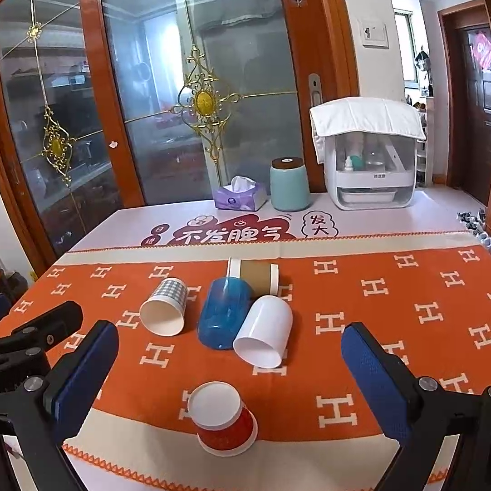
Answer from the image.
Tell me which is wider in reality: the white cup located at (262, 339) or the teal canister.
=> the teal canister
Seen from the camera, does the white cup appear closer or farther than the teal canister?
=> closer
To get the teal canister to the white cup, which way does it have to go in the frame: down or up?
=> down
